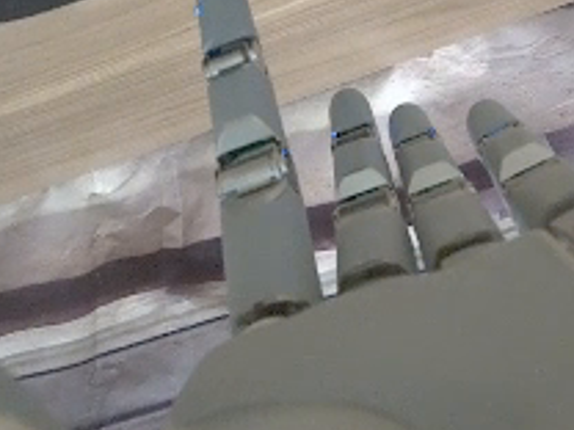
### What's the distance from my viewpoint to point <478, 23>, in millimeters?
Approximately 449 millimeters.

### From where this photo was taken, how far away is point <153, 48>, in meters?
Approximately 0.346 meters.

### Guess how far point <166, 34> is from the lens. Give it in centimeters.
Approximately 33.3 centimeters.

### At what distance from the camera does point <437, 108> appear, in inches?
Approximately 20.0 inches.

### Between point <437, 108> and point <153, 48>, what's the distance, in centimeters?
Approximately 25.8 centimeters.

